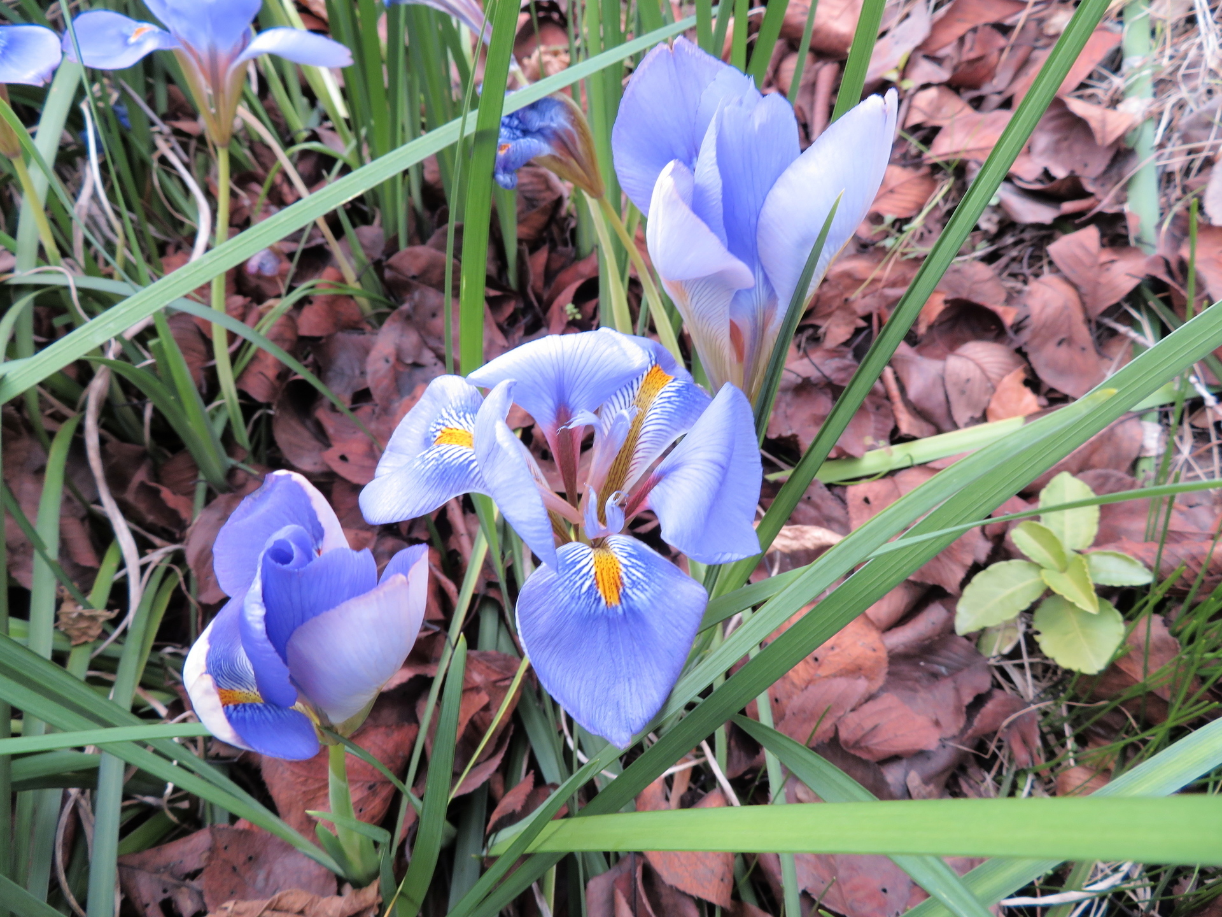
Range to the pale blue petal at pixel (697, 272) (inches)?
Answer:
About 5.5 inches
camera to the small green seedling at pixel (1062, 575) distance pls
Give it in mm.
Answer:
About 208 millimetres
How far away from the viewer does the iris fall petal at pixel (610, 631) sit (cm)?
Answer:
About 13.4 centimetres
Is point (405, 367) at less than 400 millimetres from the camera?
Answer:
Yes
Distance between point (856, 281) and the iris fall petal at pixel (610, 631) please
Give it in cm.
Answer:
About 19.6 centimetres
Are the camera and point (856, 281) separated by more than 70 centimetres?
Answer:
No
